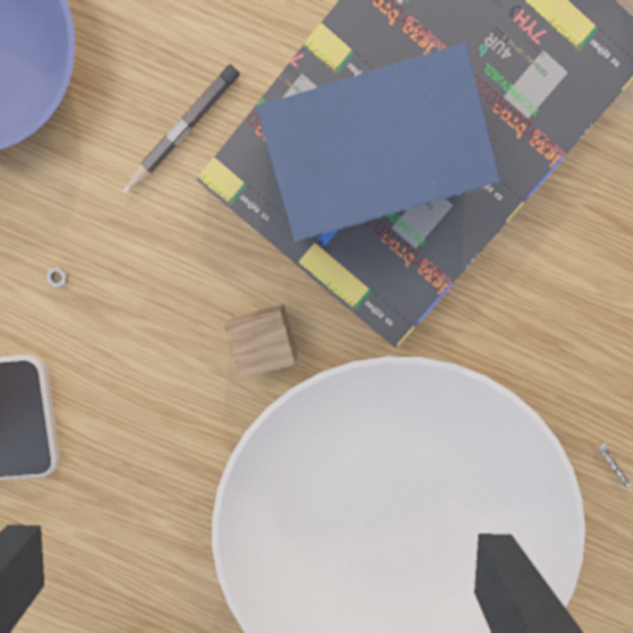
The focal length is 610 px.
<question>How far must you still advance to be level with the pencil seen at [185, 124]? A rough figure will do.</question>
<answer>8 inches.</answer>
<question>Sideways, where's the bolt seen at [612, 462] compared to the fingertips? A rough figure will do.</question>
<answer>Right: 7 inches.</answer>
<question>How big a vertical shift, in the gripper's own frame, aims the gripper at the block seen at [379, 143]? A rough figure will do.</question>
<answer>Up: 4 inches.</answer>
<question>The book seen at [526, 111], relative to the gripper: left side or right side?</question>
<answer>Right.</answer>
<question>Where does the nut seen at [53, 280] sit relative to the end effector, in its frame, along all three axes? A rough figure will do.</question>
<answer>Left: 5 inches, up: 1 inch, forward: 8 inches.</answer>
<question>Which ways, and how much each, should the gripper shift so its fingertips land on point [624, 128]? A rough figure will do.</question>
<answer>Right: 7 inches, up: 5 inches, forward: 8 inches.</answer>
